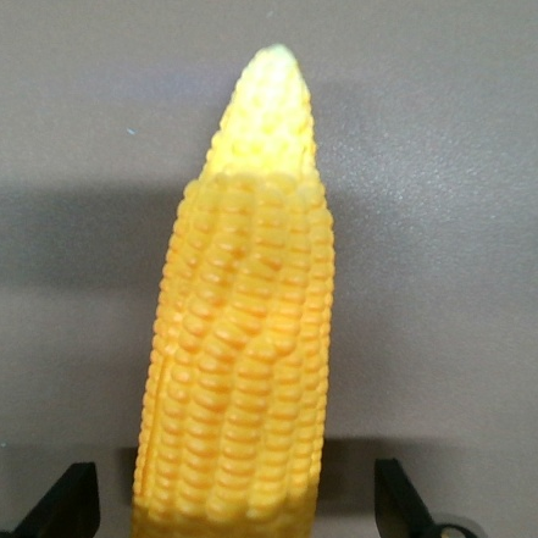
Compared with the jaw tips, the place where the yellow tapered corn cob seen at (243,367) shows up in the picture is higher.
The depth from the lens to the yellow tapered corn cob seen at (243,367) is 4 inches.
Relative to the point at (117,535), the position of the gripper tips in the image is higher.
